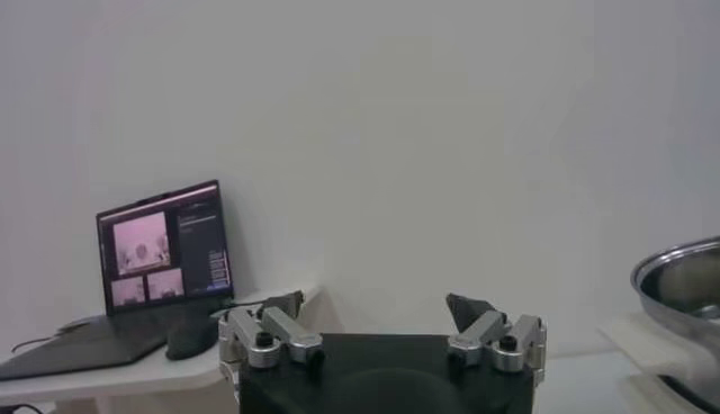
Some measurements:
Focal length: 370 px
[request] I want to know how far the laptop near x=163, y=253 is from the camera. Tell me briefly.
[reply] Estimated at 82.4 centimeters.
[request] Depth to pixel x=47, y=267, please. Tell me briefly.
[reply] Depth: 97.6 centimeters.
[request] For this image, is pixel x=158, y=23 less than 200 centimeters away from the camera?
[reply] Yep.
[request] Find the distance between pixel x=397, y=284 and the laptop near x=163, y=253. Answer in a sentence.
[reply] It's about 52.7 centimeters.
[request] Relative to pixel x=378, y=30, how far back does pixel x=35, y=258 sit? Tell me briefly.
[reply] Around 29.8 centimeters deeper.
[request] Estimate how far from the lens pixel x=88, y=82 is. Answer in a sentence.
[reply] Pixel x=88, y=82 sits about 89.3 centimeters away.
